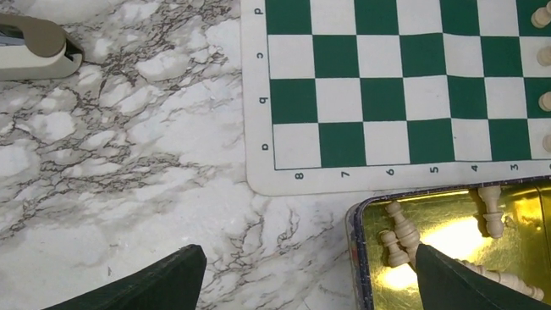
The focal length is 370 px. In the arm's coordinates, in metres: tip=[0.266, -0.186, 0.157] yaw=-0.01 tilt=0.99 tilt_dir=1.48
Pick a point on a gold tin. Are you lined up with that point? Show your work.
Gold tin: pixel (543, 251)
Where the gripper would land if lowered vertically: (295, 250)
Error right in the picture ~ 0.210 m
Error up in the picture ~ -0.003 m
Picture right, in the arm's axes = (cos(yaw), sin(yaw)) = (cos(-0.01), sin(-0.01)) = (1.000, -0.010)
Picture up, in the arm's axes = (-sin(yaw), cos(yaw)) = (0.010, 1.000)
Move = error right * picture right + error up * picture up = 0.210 * (1.000, -0.010) + (-0.003) * (0.010, 1.000) = (0.210, -0.005) m
New position = tip + move = (0.266, -0.186) + (0.210, -0.005) = (0.476, -0.191) m
Distance to move = sqrt(0.210**2 + (-0.005)**2) = 0.210 m
Lined up (within 0.02 m)? 0.210 >= 0.02, so no
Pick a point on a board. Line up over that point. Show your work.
Board: pixel (396, 85)
Where the gripper would land if lowered vertically: (295, 250)
Error right in the picture ~ 0.084 m
Error up in the picture ~ 0.136 m
Picture right, in the arm's axes = (cos(yaw), sin(yaw)) = (cos(-0.01), sin(-0.01)) = (1.000, -0.010)
Picture up, in the arm's axes = (-sin(yaw), cos(yaw)) = (0.010, 1.000)
Move = error right * picture right + error up * picture up = 0.084 * (1.000, -0.010) + 0.136 * (0.010, 1.000) = (0.085, 0.135) m
New position = tip + move = (0.266, -0.186) + (0.085, 0.135) = (0.351, -0.051) m
Distance to move = sqrt(0.085**2 + 0.135**2) = 0.160 m
Lined up before the move (within 0.02 m)? 0.160 >= 0.02, so no
